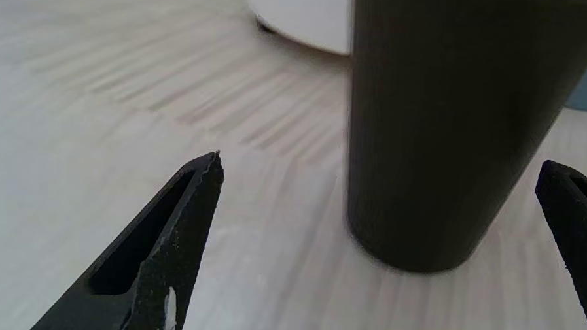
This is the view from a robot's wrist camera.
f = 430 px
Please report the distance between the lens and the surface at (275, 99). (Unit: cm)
26.5 cm
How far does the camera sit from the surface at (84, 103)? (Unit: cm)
25.8 cm
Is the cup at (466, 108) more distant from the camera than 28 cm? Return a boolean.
False
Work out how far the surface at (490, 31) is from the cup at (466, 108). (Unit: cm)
2.3 cm
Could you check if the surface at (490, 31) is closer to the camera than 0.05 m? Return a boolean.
False
